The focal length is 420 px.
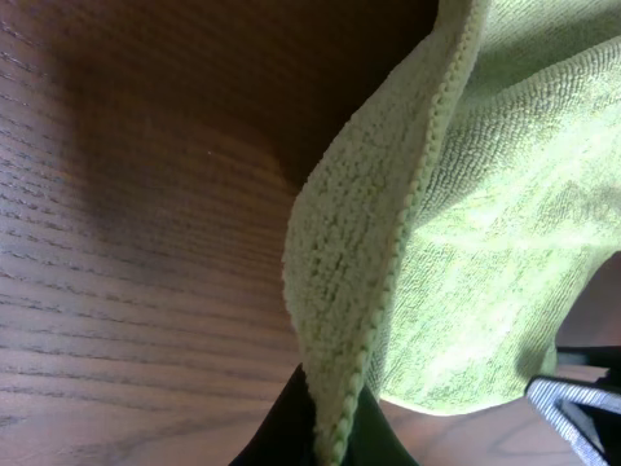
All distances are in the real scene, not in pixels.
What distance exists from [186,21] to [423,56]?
62 millimetres

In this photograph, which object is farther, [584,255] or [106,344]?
[584,255]

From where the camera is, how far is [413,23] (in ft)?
0.458

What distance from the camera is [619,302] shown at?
33.4 centimetres

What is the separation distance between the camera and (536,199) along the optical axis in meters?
0.196

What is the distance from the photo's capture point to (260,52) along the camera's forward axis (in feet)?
0.394

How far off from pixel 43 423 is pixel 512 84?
20.9cm

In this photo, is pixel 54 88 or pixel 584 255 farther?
pixel 584 255

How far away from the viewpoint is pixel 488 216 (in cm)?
18.3

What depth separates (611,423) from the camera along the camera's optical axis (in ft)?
0.749

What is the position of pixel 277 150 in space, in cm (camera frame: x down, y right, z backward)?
(-2.6, -1.0, -13.6)

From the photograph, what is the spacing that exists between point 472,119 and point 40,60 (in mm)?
131

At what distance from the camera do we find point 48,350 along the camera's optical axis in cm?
12.8

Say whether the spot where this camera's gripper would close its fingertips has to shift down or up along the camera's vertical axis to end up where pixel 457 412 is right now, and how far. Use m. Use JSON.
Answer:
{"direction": "down", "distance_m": 0.069}

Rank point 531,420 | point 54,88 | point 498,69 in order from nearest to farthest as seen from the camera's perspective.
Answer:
point 54,88
point 498,69
point 531,420

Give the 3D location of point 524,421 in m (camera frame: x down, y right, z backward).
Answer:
(0.156, 0.178, -0.340)

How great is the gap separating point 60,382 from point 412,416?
0.627 ft

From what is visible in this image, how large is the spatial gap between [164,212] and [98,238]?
0.019 metres

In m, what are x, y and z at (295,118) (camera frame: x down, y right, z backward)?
(-0.036, -0.005, -0.134)

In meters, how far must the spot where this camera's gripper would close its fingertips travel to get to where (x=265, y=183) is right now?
0.068

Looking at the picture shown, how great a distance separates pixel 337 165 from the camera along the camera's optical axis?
0.104 meters

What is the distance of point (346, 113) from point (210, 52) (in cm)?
4.8

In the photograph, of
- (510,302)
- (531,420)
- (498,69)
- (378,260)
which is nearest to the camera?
(378,260)

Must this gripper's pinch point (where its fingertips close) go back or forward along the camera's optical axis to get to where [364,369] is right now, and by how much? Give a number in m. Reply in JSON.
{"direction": "back", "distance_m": 0.025}

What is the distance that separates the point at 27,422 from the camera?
0.443 ft

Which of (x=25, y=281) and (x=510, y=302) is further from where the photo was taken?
(x=510, y=302)

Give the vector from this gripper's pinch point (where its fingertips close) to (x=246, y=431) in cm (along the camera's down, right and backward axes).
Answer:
(5.4, -3.0, -9.0)
